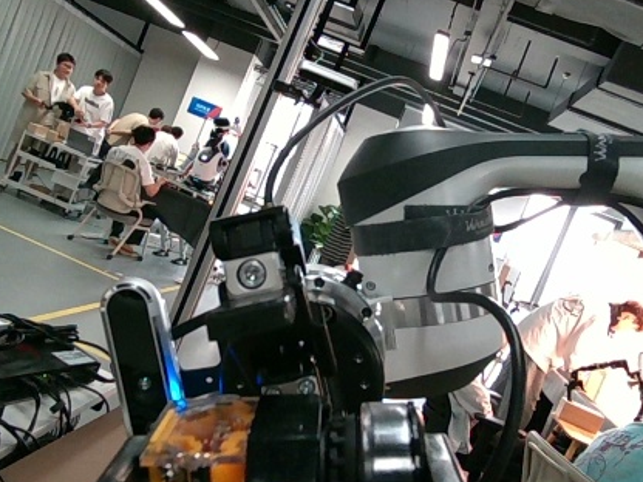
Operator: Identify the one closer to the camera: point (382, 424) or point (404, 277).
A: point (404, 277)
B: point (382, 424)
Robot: B
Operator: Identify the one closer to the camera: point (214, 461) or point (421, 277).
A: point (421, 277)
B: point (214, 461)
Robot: B
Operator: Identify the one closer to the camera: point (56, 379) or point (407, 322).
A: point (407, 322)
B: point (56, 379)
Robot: A
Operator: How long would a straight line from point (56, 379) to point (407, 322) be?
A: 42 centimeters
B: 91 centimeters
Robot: B
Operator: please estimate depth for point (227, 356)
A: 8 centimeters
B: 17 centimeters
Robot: B
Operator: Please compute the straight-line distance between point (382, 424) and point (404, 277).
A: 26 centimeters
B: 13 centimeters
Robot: A
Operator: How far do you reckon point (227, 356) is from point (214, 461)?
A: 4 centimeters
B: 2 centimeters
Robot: A
